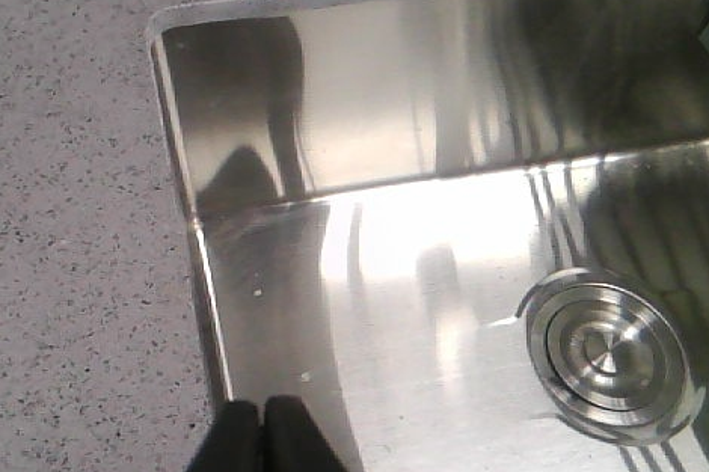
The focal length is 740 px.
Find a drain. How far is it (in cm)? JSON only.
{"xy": [611, 362], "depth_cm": 54.4}
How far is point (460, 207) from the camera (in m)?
0.595
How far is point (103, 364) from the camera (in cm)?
30.5
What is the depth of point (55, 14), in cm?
40.0
